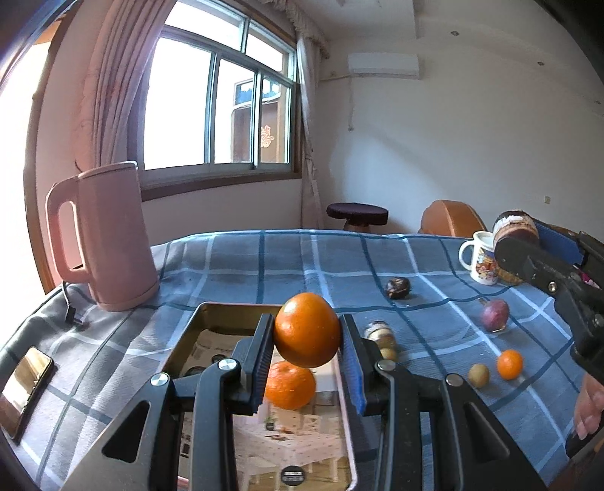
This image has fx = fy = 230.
Find the real distance, not the image one, between point (428, 337) and point (241, 97). Answer in cm.
around 197 centimeters
Check the photo: how much farther is point (241, 97) than point (428, 337)? Answer in cm.
around 121 centimeters
What's the camera's distance to point (440, 163)? Answer in cm.
around 202 centimeters
